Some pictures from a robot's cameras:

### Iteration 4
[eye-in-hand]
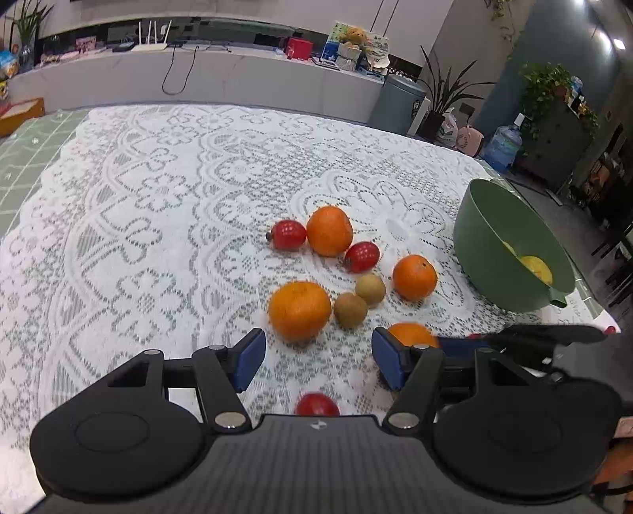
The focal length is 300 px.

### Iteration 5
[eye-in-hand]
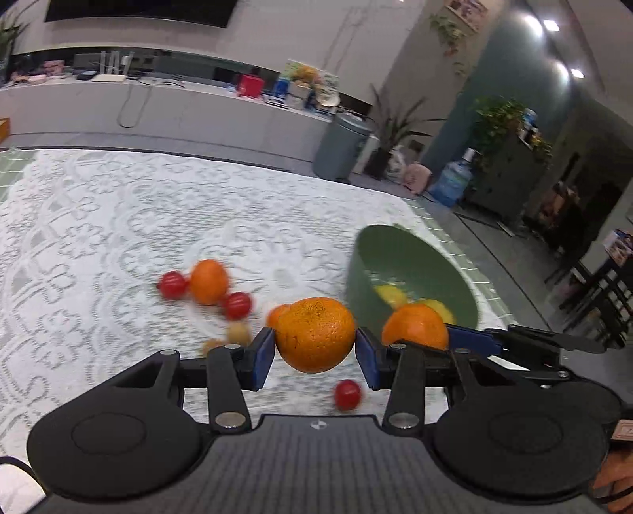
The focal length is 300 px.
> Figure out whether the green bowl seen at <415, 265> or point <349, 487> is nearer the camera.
Point <349, 487>.
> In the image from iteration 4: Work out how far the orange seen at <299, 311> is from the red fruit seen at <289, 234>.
0.088m.
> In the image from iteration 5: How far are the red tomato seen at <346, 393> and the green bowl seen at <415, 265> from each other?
0.257m.
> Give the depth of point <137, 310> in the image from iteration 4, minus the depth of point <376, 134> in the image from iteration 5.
-1.913m.
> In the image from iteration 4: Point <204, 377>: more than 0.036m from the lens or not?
Yep.
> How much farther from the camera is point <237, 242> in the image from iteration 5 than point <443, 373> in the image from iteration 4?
0.307m.
